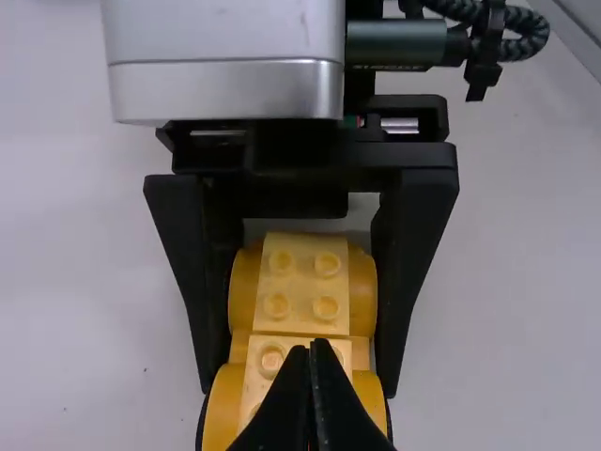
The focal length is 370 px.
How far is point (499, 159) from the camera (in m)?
0.231
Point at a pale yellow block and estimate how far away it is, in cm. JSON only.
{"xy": [303, 272], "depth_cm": 13.4}
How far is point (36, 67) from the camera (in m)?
0.268
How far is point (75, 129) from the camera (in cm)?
23.1
